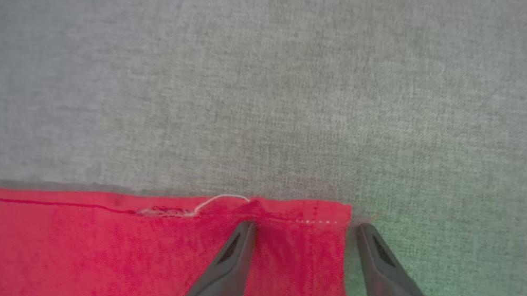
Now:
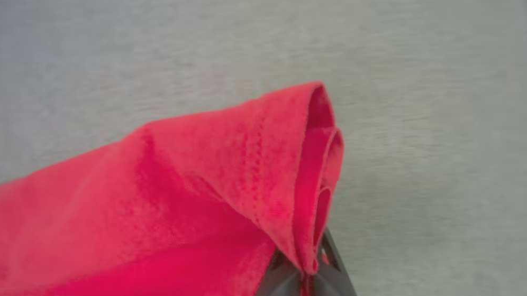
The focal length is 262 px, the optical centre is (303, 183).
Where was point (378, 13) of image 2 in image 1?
out of view
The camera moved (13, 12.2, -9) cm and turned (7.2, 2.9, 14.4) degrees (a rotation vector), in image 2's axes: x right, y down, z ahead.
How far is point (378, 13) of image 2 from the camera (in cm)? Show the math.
Same point in image 1: out of view, so can't triangulate
Depth ~ 21.5 cm
